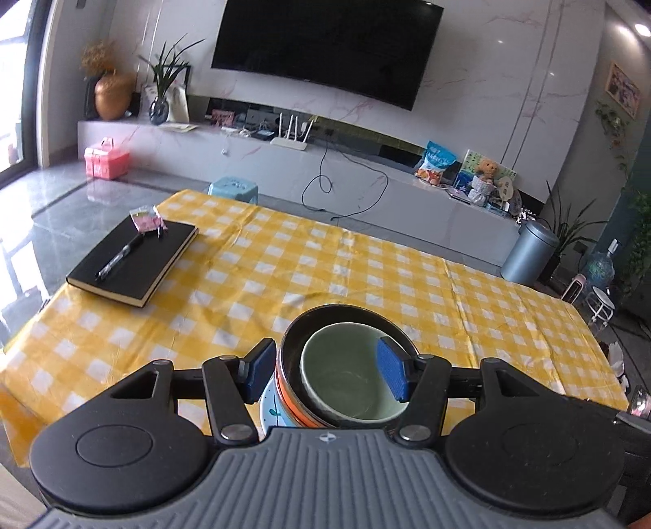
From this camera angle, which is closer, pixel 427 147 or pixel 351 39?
pixel 351 39

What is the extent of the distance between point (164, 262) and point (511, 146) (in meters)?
1.917

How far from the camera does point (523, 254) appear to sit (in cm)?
145.5

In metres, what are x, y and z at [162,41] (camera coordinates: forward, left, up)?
(1.289, 1.036, 1.459)

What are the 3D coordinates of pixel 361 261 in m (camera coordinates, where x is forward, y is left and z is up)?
(0.557, -0.065, 0.019)

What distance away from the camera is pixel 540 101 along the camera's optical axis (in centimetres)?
129.8

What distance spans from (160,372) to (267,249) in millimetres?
439

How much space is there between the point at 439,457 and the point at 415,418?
14mm

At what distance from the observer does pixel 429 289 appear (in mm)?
539

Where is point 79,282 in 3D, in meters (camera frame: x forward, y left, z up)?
(0.302, 0.326, -0.014)

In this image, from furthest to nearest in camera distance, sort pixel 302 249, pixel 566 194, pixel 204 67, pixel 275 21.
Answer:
pixel 566 194, pixel 204 67, pixel 275 21, pixel 302 249

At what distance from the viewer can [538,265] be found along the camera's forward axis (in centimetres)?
141.7

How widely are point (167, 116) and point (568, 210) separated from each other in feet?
9.045

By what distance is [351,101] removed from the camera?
1.508 meters

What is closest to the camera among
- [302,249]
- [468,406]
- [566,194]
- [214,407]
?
[214,407]

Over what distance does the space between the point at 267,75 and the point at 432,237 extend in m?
1.328

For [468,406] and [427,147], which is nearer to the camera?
[468,406]

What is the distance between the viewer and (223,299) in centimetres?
39.1

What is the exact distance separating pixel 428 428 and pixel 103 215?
1530 mm

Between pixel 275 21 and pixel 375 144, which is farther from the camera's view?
pixel 375 144

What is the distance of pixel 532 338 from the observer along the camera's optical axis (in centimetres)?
49.5

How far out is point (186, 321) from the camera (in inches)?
13.43

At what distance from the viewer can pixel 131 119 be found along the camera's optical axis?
1.497 m
